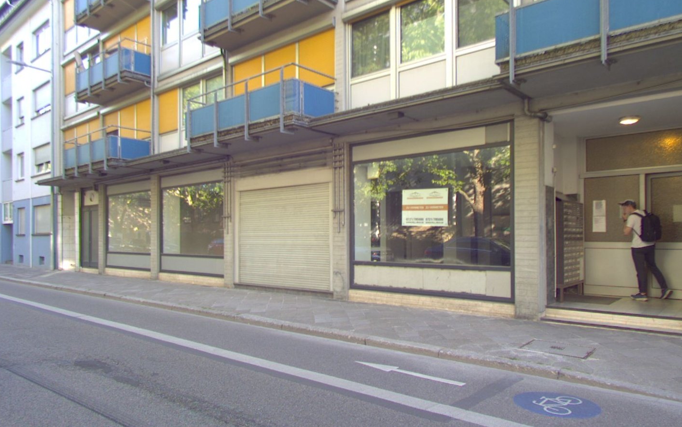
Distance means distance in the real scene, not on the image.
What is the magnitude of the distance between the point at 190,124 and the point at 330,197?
407 centimetres

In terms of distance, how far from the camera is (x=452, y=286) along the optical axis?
8.90 meters

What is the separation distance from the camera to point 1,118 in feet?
88.2

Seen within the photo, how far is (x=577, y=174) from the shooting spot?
9.65 m

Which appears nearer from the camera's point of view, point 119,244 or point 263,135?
point 263,135

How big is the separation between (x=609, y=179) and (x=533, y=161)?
263 centimetres

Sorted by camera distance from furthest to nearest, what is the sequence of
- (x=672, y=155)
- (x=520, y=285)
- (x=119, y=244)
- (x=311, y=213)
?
(x=119, y=244) → (x=311, y=213) → (x=672, y=155) → (x=520, y=285)

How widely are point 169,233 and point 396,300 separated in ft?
30.5

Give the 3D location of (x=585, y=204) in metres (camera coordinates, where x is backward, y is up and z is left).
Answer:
(-9.65, 0.16, -4.82)

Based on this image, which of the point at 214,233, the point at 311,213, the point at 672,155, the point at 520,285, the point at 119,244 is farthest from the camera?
the point at 214,233

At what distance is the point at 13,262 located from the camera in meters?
25.0

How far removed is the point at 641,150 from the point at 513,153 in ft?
7.58

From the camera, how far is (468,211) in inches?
592

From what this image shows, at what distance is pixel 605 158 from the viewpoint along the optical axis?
956cm

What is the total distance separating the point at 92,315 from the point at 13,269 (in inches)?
700

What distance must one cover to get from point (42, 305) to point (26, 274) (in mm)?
10981

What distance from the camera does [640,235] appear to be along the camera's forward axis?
28.5 ft

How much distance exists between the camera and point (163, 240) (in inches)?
615

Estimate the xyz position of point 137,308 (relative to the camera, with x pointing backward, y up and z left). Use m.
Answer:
(-10.94, -2.14, 4.75)

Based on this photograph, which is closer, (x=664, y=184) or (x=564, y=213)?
(x=564, y=213)

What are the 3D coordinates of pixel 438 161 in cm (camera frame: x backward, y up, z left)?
(-1014, 105, -202)

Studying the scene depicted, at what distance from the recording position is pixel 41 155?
22.6 metres

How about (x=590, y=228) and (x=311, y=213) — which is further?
(x=311, y=213)
